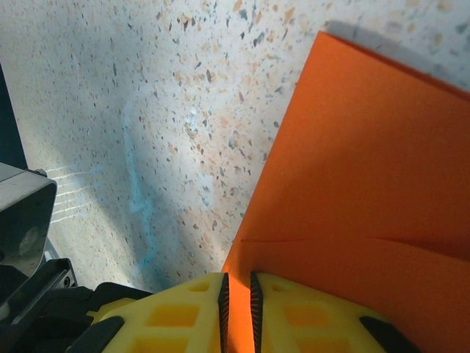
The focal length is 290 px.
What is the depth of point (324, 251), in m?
0.071
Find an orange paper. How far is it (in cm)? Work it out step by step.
Position in the image: (358, 215)
Opposite edges: (346, 43), (346, 298)
Span in pixels = 298 - 43 = 255 px
Physical span ~ 5.7 cm
Distance from the camera = focal length * physical span / span in pixels = 290 * 5.7 / 255 = 6.5 cm
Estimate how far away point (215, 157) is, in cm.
9.7
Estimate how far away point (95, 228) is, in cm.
23.8
